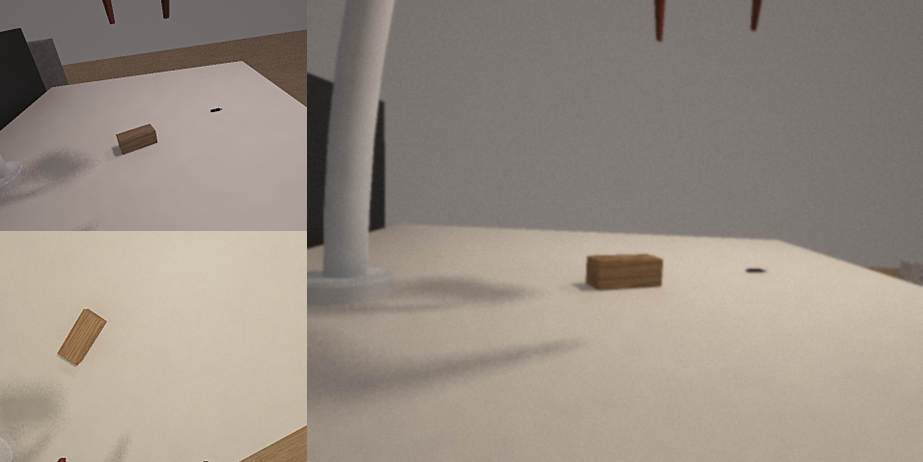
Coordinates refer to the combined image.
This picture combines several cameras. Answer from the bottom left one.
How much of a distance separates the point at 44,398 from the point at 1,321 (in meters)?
0.16

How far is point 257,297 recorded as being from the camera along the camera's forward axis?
0.41m

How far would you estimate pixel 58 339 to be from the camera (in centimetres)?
41.3

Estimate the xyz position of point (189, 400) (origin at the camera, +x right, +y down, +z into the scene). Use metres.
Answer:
(0.070, 0.106, 0.444)

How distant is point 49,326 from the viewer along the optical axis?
40.8cm

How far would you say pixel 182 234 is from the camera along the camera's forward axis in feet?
1.28

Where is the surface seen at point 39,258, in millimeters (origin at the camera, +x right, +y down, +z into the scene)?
(-190, -146, 387)

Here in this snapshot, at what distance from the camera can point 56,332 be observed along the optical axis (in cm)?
41.1

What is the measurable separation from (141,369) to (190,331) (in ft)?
0.37

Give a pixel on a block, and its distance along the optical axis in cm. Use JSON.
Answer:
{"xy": [81, 336], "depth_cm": 37.8}

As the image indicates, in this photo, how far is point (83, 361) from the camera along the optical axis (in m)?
0.42

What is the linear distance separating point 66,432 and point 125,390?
15.2cm

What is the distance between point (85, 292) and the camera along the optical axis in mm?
400

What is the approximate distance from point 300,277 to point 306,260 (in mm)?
27

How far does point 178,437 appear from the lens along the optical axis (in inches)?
18.04
